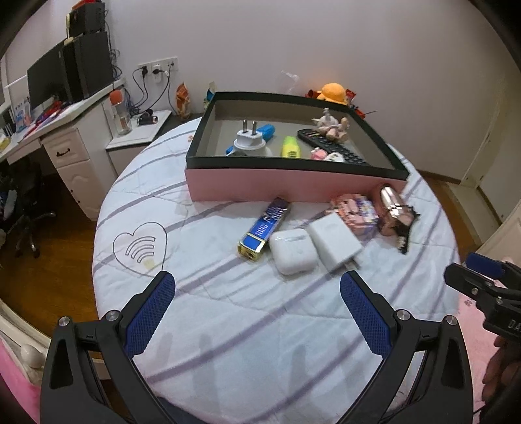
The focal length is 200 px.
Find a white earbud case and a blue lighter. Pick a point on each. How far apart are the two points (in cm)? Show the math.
White earbud case: at (293, 250), depth ~ 17.5 cm
Blue lighter: at (264, 228), depth ~ 19.2 cm
Difference in the image plane ~ 3.1 cm
Depth difference = 19.2 - 17.5 = 1.7 cm
Total distance = sqrt(difference in the image plane**2 + depth difference**2) = sqrt(3.1**2 + 1.7**2) = 3.5 cm
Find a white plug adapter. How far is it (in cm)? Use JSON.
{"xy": [248, 141], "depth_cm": 21.2}
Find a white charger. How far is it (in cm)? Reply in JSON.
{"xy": [335, 241], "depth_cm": 18.0}
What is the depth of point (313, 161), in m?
0.19
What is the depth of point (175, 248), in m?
0.18
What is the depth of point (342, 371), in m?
0.12
